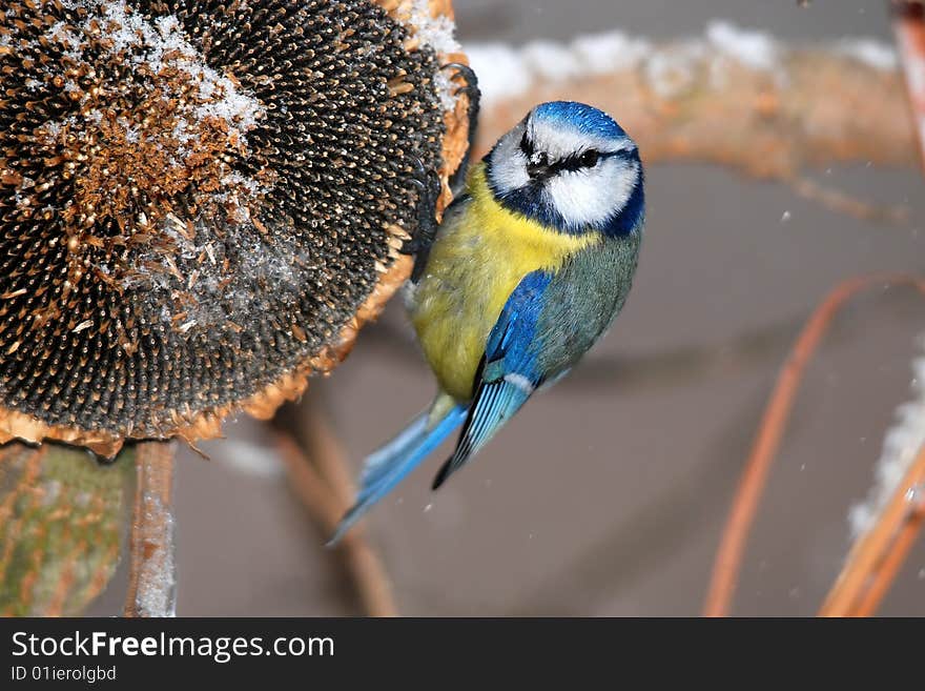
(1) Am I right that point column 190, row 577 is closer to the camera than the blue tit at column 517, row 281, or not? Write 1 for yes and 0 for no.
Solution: 0
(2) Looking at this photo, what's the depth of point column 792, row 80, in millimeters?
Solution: 390 mm
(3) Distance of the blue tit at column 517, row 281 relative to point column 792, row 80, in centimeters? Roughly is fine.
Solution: 11 cm
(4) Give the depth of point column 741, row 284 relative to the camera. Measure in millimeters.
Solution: 486 mm
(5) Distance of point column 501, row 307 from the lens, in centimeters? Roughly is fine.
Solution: 33 cm
